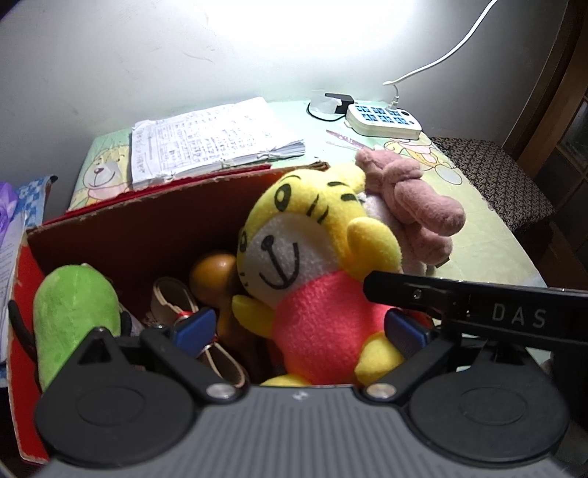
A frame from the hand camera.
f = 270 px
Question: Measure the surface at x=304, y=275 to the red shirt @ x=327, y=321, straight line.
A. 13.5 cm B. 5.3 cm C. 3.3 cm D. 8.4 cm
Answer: C.

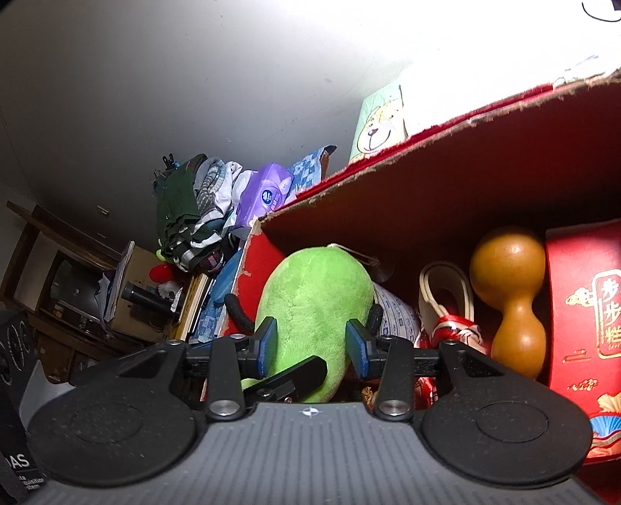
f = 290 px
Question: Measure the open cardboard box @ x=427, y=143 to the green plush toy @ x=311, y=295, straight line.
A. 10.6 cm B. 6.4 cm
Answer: A.

